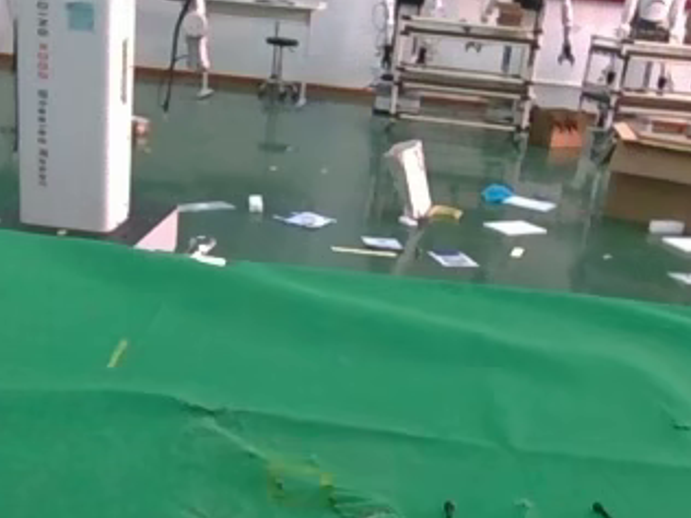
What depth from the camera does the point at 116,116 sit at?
98.71 inches

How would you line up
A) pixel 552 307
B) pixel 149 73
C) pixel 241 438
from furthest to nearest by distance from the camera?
pixel 149 73 → pixel 552 307 → pixel 241 438

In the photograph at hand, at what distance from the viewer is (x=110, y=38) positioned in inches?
93.49

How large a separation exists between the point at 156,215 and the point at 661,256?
7.803ft

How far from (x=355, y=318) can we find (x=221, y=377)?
0.552ft

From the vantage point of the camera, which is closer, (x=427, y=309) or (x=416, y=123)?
(x=427, y=309)

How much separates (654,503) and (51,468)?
35.5cm

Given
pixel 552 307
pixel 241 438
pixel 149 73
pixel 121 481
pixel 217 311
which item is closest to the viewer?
pixel 121 481

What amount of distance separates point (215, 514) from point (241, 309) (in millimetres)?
303

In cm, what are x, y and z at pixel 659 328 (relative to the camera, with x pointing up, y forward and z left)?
(-6.5, 79.9, -28.6)

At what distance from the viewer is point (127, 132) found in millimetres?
2609

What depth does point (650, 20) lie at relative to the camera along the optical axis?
6.150 metres

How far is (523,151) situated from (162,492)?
230.71 inches

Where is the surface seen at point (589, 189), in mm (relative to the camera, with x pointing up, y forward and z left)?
(402, 5215, -1431)

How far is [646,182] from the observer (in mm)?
4680

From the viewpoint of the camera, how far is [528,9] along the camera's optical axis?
6.594 m

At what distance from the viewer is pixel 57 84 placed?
7.921ft

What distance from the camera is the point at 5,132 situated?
205.57 inches

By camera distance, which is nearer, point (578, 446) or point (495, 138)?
point (578, 446)

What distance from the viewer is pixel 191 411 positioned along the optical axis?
0.545 metres

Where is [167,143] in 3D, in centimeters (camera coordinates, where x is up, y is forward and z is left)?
(69.8, 523.8, 108.8)

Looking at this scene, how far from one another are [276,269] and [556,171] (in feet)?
16.332
